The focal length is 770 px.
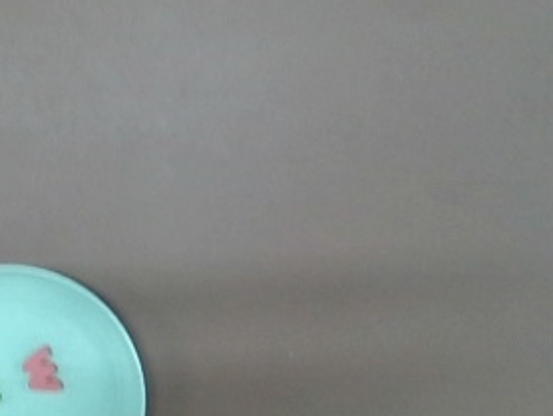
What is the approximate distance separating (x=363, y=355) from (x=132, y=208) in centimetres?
20.7

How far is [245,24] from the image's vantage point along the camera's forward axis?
0.57 metres

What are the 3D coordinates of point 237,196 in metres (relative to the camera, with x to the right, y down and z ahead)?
(-0.030, -0.009, 0.579)

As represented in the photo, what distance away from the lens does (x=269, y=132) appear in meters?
0.58

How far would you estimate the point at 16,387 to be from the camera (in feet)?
1.82

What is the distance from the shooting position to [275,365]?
0.59m

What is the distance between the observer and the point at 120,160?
1.855 ft

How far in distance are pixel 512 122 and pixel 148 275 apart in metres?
0.29

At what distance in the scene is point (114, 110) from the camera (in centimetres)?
56.3

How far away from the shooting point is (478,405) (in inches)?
24.04

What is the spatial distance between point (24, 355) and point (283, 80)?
0.925ft

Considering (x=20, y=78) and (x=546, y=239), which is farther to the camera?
(x=546, y=239)

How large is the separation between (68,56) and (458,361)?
0.37 metres

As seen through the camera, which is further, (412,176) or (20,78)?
(412,176)

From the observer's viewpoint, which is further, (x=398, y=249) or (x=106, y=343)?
(x=398, y=249)

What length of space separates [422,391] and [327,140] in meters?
0.20

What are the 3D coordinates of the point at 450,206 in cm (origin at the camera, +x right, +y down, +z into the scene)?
(12.6, -0.1, 60.1)

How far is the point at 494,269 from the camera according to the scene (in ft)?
1.99

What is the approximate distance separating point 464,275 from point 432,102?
13.1 cm

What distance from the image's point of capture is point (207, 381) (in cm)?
58.2

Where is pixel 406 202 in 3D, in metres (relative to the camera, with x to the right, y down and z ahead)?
(0.094, -0.004, 0.596)
